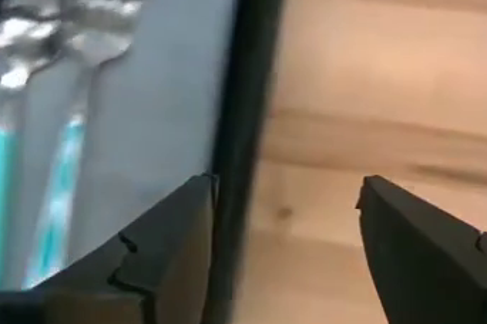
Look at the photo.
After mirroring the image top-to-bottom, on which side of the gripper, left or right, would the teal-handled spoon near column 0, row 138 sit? Left.
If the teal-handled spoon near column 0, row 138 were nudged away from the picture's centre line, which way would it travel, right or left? Left.
